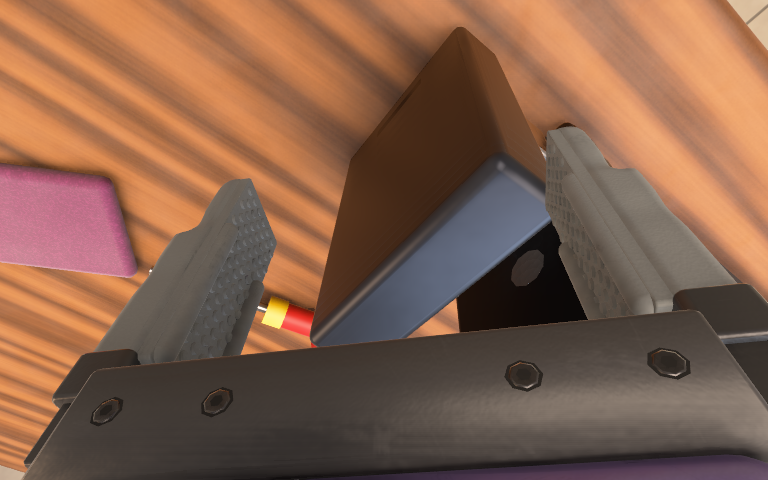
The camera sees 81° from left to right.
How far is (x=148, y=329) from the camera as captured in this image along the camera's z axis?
0.318ft

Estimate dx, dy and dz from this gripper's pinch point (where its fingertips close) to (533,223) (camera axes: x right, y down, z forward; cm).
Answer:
(5.4, 1.0, 2.7)

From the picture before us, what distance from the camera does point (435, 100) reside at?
0.264 m

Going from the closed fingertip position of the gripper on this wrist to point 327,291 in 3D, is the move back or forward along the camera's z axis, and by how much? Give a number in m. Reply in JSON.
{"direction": "forward", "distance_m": 0.094}

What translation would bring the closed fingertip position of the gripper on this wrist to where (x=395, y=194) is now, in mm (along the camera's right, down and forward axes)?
(1, -7, 84)

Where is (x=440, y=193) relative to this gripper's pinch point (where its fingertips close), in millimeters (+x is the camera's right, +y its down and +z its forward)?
(18, -3, 35)

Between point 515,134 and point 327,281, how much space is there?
5.03 inches

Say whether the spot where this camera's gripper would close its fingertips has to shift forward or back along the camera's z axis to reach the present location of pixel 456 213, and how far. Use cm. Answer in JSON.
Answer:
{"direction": "forward", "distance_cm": 2.6}

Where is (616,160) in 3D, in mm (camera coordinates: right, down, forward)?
(194, -66, 378)

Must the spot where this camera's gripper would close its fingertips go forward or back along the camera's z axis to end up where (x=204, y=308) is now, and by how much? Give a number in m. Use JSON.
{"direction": "back", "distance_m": 0.041}

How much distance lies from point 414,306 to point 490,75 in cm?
13.8

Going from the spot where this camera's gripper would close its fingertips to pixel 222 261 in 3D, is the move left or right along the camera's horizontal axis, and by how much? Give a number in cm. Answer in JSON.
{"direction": "left", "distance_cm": 4.8}

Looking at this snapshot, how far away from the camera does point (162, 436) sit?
0.063 m

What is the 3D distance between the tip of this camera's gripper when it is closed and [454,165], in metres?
0.048

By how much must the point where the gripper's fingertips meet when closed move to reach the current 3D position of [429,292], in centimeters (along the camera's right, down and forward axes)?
(1.6, 4.0, 5.4)

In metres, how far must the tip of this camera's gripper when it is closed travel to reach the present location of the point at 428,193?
0.049

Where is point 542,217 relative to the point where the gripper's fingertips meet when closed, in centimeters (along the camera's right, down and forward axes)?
(5.7, 0.7, 2.5)

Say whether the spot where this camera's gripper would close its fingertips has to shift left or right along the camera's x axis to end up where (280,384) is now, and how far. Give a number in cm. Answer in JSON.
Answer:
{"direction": "left", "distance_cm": 2.0}

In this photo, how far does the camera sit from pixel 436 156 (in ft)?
0.704

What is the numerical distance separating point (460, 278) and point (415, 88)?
174 millimetres
